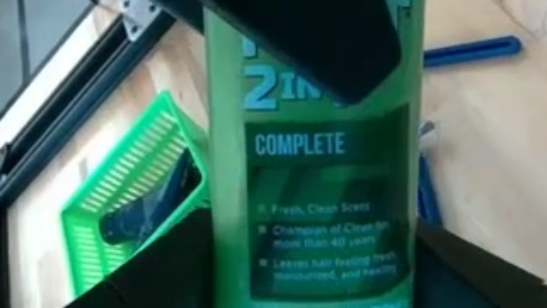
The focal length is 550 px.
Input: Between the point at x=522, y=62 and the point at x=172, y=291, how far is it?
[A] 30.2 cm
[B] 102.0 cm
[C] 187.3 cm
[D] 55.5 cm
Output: [A] 30.2 cm
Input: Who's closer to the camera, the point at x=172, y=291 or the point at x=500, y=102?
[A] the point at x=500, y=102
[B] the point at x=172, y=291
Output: [B] the point at x=172, y=291
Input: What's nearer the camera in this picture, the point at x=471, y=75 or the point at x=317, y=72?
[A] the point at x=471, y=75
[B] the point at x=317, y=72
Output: [B] the point at x=317, y=72
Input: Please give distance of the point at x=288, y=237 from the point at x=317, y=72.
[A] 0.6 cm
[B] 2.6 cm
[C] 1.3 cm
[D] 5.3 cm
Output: [B] 2.6 cm
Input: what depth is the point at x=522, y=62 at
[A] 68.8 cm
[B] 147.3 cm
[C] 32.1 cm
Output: [C] 32.1 cm
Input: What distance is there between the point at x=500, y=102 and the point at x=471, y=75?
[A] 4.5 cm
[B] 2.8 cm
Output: [B] 2.8 cm
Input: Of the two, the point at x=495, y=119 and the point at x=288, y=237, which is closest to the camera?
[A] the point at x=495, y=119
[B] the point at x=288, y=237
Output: [B] the point at x=288, y=237
